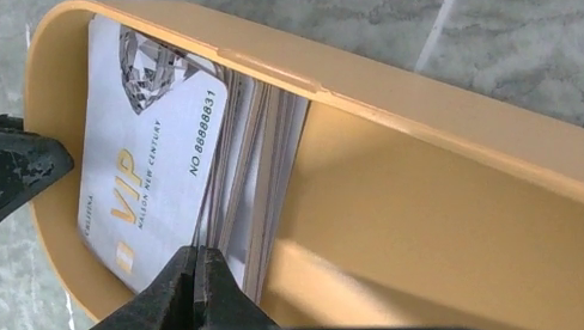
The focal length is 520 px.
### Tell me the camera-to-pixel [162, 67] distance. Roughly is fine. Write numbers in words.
five inches

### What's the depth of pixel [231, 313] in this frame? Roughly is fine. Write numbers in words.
four inches

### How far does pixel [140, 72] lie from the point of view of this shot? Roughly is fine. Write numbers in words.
five inches

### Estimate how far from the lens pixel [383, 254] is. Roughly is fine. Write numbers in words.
six inches

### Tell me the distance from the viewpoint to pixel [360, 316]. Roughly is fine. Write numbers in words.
six inches

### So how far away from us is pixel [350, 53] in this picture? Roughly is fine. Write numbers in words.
five inches

